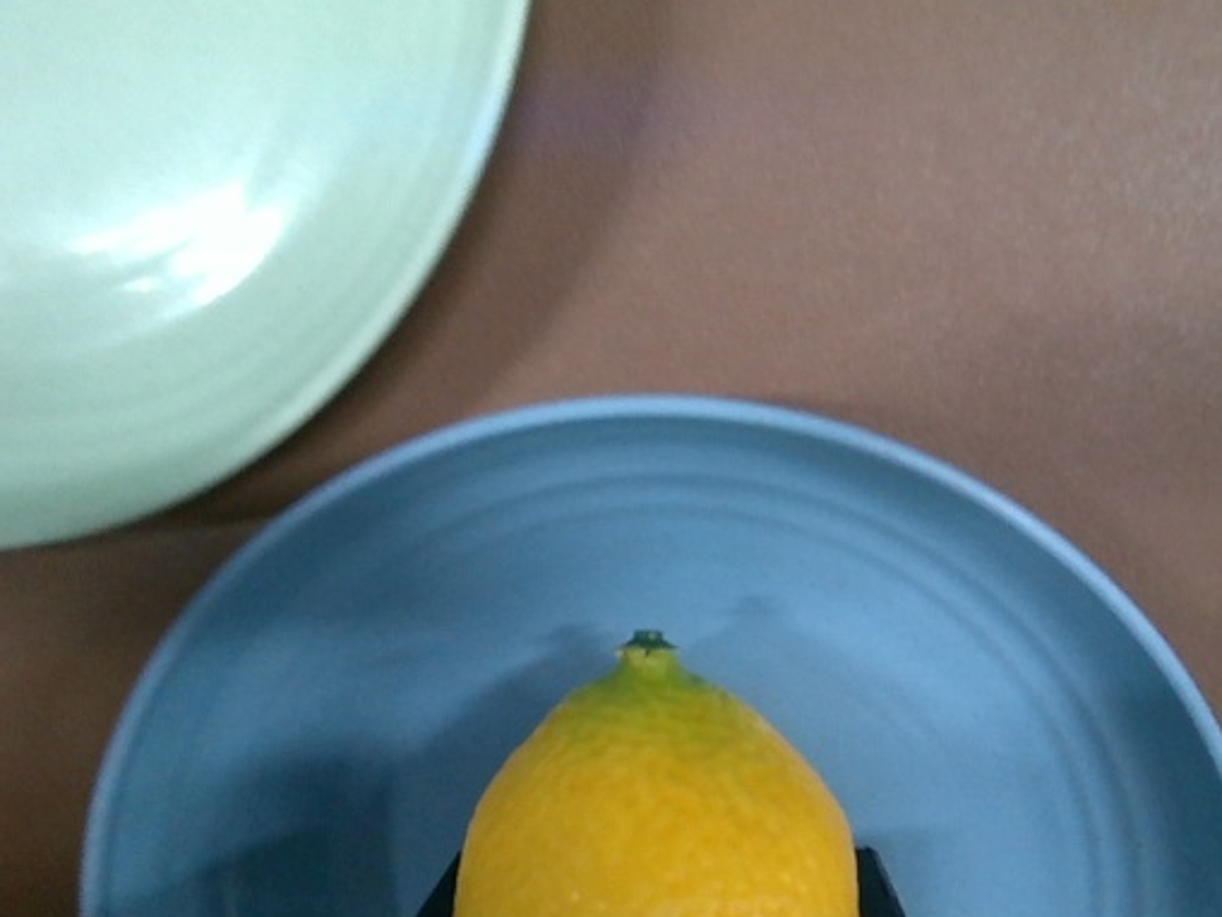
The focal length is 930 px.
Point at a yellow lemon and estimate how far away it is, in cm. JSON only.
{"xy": [654, 903], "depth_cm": 10.6}
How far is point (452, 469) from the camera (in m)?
0.15
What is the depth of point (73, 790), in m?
0.18
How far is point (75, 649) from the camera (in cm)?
17.3
